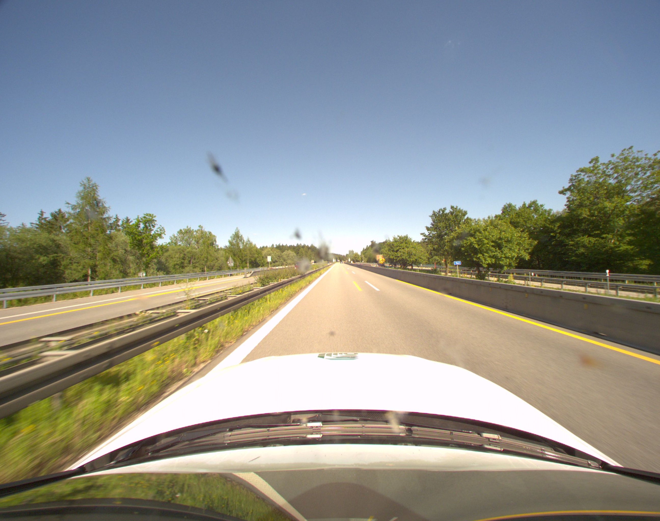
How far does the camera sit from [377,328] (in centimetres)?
557

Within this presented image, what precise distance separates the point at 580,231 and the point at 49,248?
65539 mm

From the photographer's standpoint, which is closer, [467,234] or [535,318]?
[535,318]

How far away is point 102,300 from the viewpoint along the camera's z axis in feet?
44.1

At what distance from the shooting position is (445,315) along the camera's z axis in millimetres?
6716

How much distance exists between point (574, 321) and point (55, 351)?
833 centimetres

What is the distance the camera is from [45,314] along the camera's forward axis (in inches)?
388

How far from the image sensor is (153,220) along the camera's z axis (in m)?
27.8

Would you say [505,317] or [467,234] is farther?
[467,234]

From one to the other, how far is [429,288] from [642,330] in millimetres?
8780

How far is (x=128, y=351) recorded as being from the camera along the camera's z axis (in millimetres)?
2853

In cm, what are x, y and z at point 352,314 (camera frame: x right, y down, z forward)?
(52, 155, 700)

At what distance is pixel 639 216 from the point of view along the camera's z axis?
907 inches

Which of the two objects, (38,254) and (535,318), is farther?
(38,254)

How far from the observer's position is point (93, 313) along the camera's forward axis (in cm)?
968

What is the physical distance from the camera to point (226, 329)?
482 cm

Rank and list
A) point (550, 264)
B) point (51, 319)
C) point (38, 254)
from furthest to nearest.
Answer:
point (550, 264) → point (38, 254) → point (51, 319)

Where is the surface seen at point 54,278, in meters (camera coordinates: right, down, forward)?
(-36.56, 2.55, 32.19)

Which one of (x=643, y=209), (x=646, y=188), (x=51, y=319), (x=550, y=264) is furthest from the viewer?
(x=550, y=264)

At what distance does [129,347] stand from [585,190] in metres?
45.0

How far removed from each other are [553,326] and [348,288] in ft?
30.3

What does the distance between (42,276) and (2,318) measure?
32286mm

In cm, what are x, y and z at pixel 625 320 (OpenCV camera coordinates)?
(504, 106, 428)
